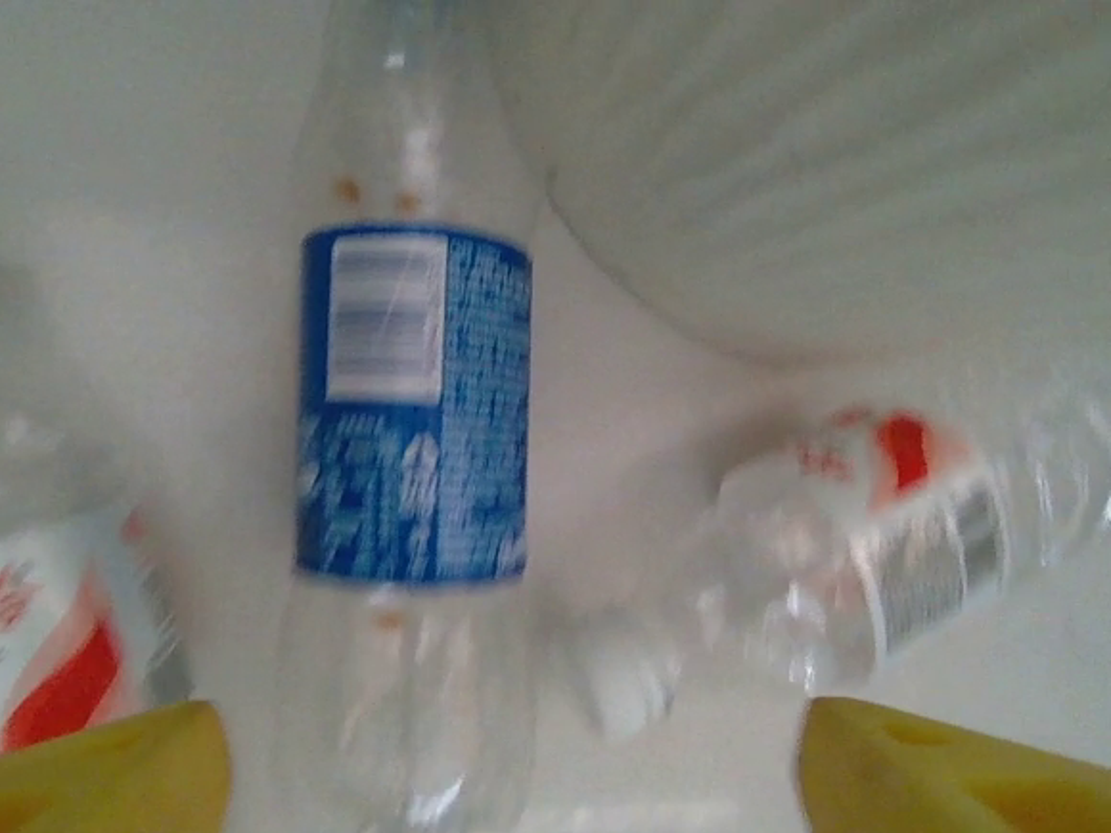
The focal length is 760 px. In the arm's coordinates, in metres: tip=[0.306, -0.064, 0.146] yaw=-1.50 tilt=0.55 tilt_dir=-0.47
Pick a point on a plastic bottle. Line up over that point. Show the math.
Plastic bottle: pixel (407, 678)
Where the gripper would land: (407, 622)
Offset right in the image ≈ 0.001 m
Offset up in the image ≈ -0.015 m
Image right, in the arm's axes = (cos(yaw), sin(yaw)) = (cos(-1.50), sin(-1.50)) = (0.071, -0.997)
Image up, in the arm's axes = (-sin(yaw), cos(yaw)) = (0.997, 0.071)
Move = offset right · image right + offset up · image up = 0.001 · (0.071, -0.997) + (-0.015) · (0.997, 0.071) = (-0.015, -0.002) m
Goal = tip + move = (0.306, -0.064) + (-0.015, -0.002) = (0.291, -0.066) m
Distance to move = √((-0.015)² + (-0.002)²) = 0.015 m
Lined up to begin with (within 0.02 m)? 0.015 < 0.02, so yes
